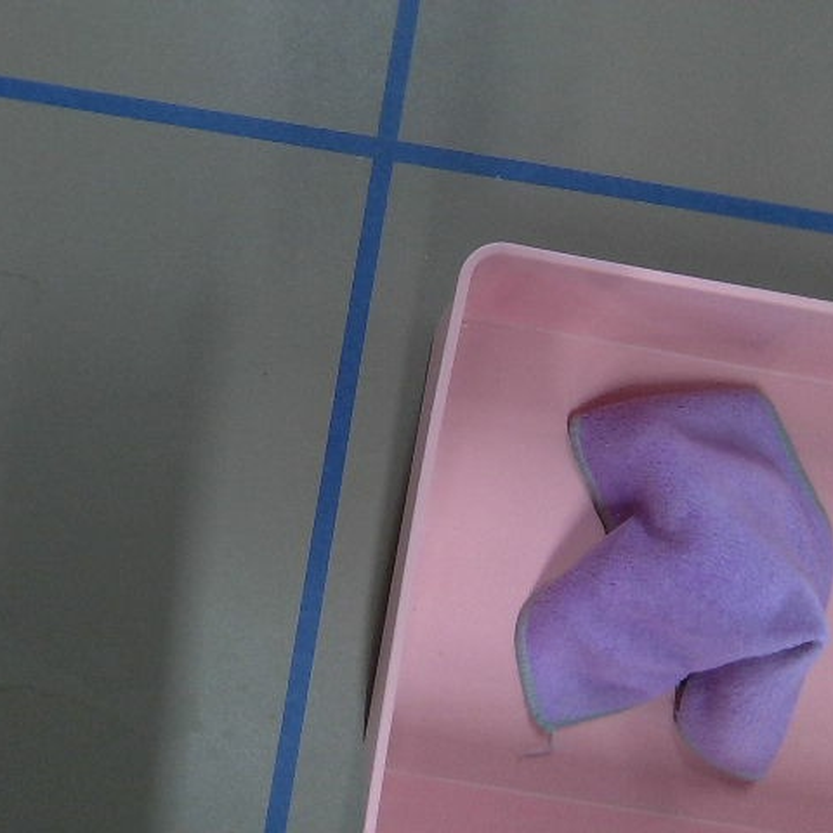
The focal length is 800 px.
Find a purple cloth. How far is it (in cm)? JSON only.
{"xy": [701, 594], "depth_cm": 31.3}
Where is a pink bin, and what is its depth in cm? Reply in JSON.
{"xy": [547, 330], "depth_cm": 38.8}
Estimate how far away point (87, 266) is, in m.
0.389
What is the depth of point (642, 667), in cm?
35.4
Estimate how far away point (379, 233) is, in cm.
39.1
